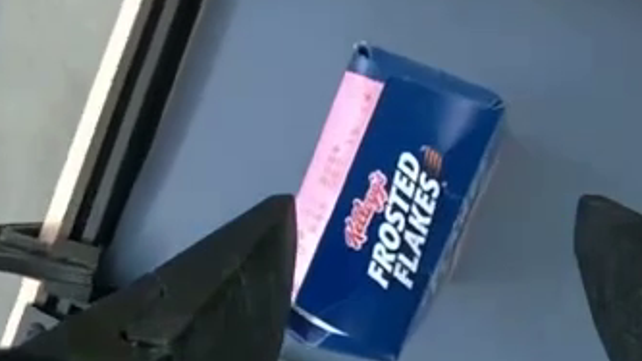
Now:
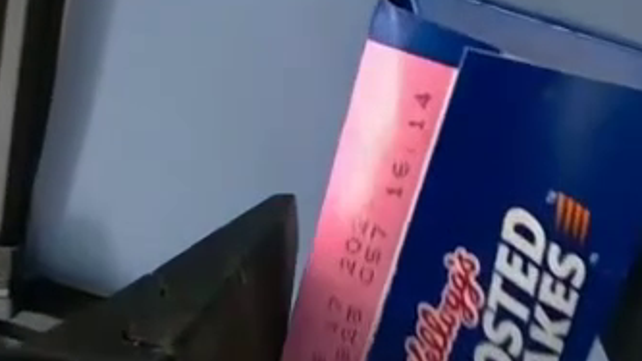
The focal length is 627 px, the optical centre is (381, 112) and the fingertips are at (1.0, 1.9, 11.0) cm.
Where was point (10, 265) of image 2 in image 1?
[97, 262]
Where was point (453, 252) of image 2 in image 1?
[374, 172]
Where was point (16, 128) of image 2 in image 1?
[124, 163]
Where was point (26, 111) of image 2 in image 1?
[132, 152]
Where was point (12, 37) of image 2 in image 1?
[137, 97]
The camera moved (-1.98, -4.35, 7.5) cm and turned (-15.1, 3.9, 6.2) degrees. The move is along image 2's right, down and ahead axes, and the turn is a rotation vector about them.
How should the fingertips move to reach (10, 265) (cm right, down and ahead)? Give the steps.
In image 1: (97, 262)
Lens distortion: small
Without the rotation = (97, 262) rotated by (15.1, -3.9, -6.2) degrees = (64, 128)
Parallax in y = 128 − 265 = -137 px
Pixels from centre = 128 − 112 = 16 px
Depth = (focal length × move down − pixels from centre × move ahead) / parallax = (627 × (-4.35) − 16 × 7.5) / (-137) = (-2727.45 − 120) / (-137) = -2847.45 / (-137) = 20.8 cm
Right of the camera = (x − centre x) × depth / focal length = (10 − 381) × 20.8 / 627 = -12.3 cm
Down from the camera = (y − centre y) × depth / focal length = (265 − 112) × 20.8 / 627 = 5.1 cm
From the fingertips = (right, down, depth) − fingertips = (-12.3, 5.1, 20.8) − (1.0, 1.9, 11.0) = (-13.3, 3.2, 9.8) cm
Between the fingers? no
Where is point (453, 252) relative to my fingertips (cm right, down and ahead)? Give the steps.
In image 1: (374, 172)
Lens distortion: small
Without the rotation = (374, 172) rotated by (15.1, -3.9, -6.2) degrees = (328, 9)
Parallax in y = 9 − 252 = -243 px
Pixels from centre = 9 − 112 = -103 px
Depth = (focal length × move down − pixels from centre × move ahead) / parallax = (627 × (-4.35) − (-103) × 7.5) / (-243) = (-2727.45 − (-772.5)) / (-243) = -1954.95 / (-243) = 8.0 cm
Right of the camera = (x − centre x) × depth / focal length = (453 − 381) × 8.0 / 627 = 0.9 cm
Down from the camera = (y − centre y) × depth / focal length = (252 − 112) × 8.0 / 627 = 1.8 cm
From the fingertips = (right, down, depth) − fingertips = (0.9, 1.8, 8.0) − (1.0, 1.9, 11.0) = (-0.1, -0.1, -3.0) cm
Between the fingers? maybe
